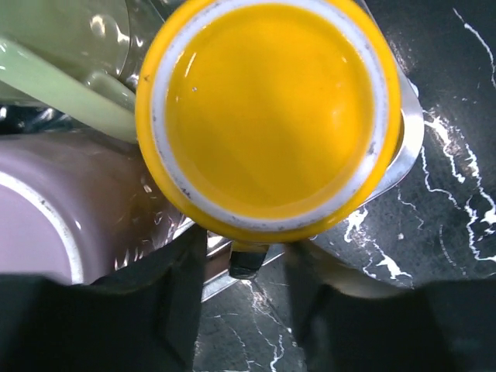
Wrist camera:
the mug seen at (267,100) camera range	0.09 meters
